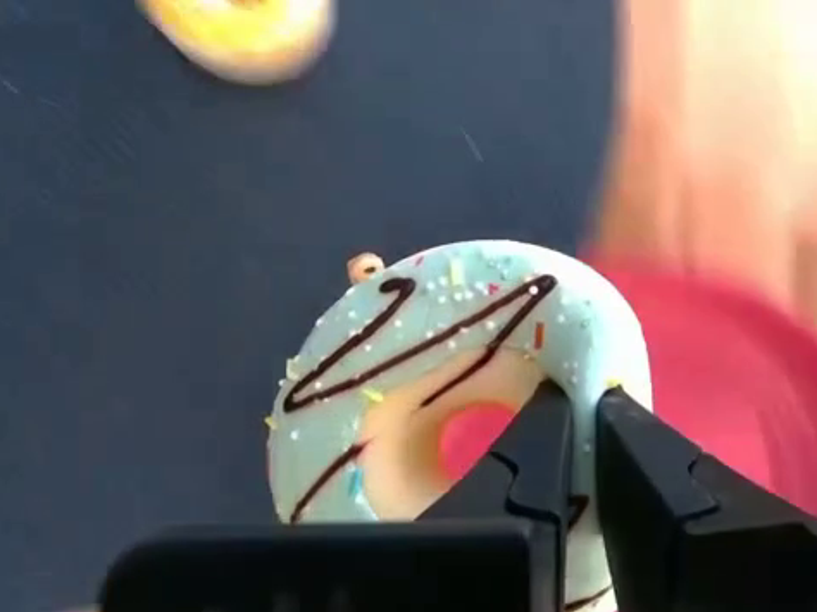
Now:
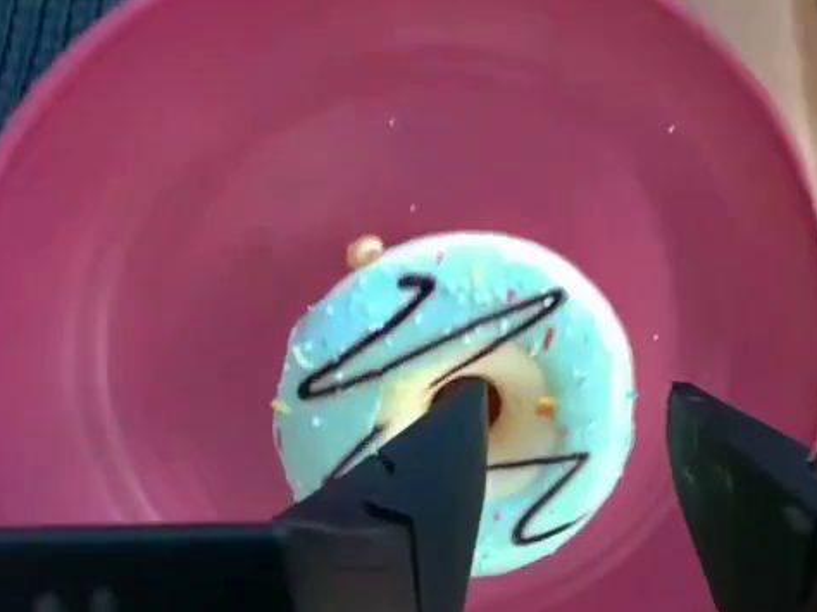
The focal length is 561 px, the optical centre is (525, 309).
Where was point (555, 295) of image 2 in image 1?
moved
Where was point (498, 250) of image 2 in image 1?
moved
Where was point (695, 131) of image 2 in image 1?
[804, 378]
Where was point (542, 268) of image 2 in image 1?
moved
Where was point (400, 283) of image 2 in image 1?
moved
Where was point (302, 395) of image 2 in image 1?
moved
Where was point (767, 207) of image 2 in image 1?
out of view
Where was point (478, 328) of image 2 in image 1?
moved
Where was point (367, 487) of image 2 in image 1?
on the gripper
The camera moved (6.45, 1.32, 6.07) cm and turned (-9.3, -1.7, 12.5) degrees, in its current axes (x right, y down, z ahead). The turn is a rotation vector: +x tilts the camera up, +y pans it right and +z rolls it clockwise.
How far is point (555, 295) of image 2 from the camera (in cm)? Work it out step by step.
In image 1: it moved, so can't triangulate
Depth by eye ≈ 10.4 cm
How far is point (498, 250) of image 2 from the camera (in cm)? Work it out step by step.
In image 1: it moved, so can't triangulate
Depth by eye ≈ 10.2 cm
